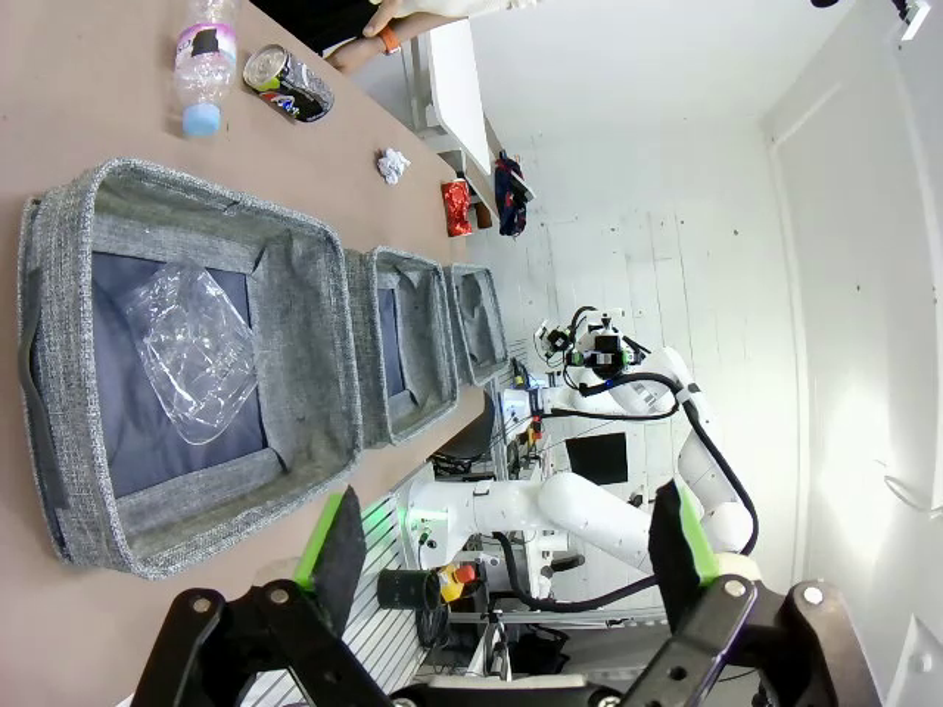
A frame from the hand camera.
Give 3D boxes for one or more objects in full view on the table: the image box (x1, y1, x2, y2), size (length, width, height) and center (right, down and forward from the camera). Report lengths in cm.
gray fabric basket: [18, 159, 362, 579], [28.3, 22.5, 8.8], [-18.5, 0.7, 34.7] cm

